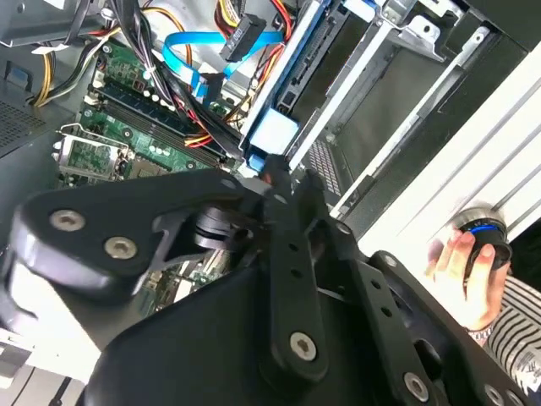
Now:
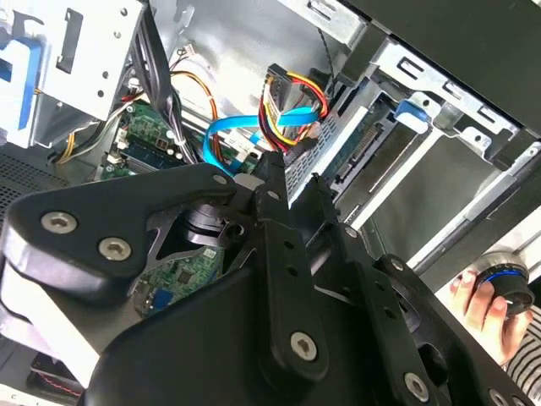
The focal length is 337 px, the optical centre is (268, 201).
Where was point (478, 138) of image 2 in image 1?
[426, 29]
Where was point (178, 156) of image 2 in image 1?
[155, 98]
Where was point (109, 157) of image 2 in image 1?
[86, 98]
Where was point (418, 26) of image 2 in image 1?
out of view
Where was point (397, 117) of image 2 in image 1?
[346, 5]
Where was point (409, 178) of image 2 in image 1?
[379, 112]
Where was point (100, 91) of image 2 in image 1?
out of view
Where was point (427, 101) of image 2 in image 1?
out of view
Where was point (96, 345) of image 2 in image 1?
on the gripper
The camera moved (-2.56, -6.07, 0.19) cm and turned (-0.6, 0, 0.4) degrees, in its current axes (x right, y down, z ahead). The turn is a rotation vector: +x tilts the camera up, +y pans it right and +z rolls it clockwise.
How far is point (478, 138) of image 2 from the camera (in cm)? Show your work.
In image 1: (426, 29)
Lens distortion: small
With the camera's turn undone = (426, 29) rotated by (0.6, 0, -0.4) degrees = (426, 23)
Parallax in y = 23 − 138 = -115 px
Pixels from centre = 23 − 201 = -178 px
Depth = (focal length × move down − pixels from centre × move ahead) / parallax = (337 × (-6.07) − (-178) × 0.19) / (-115) = (-2045.59 − (-33.82)) / (-115) = -2011.77 / (-115) = 17.5 cm
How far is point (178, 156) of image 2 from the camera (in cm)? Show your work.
In image 1: (155, 98)
Lens distortion: small
With the camera's turn undone = (155, 98) rotated by (0.6, 0, -0.4) degrees = (154, 95)
Parallax in y = 95 − 156 = -61 px
Pixels from centre = 95 − 201 = -106 px
Depth = (focal length × move down − pixels from centre × move ahead) / parallax = (337 × (-6.07) − (-106) × 0.19) / (-61) = (-2045.59 − (-20.14)) / (-61) = -2025.45 / (-61) = 33.2 cm
